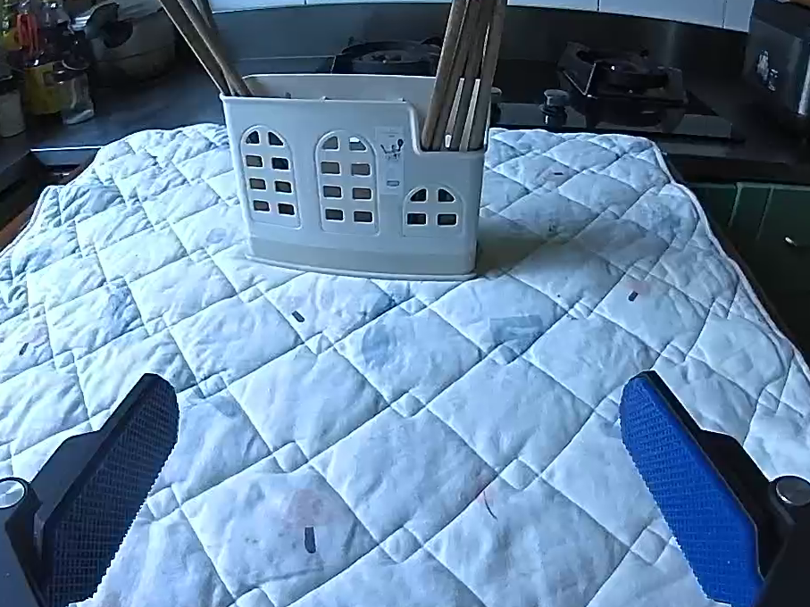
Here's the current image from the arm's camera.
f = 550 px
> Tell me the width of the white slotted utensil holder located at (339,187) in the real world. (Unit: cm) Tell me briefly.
18.9 cm or so.
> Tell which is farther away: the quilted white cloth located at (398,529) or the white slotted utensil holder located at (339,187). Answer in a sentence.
I'd go with the white slotted utensil holder.
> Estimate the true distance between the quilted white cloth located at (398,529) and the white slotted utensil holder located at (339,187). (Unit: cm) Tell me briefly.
Estimated: 24.1 cm.
